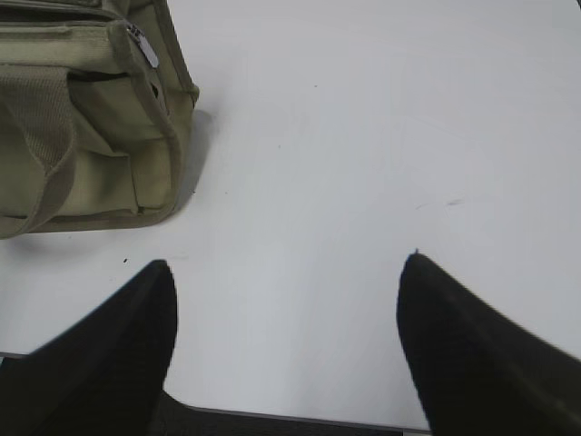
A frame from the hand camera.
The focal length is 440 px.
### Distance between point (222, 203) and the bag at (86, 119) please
They're about 0.137 m apart.

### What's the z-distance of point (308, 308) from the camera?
The camera is 0.355 m from point (308, 308).

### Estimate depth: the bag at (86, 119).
0.330 m or so.

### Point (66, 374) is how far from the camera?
Around 0.071 m.

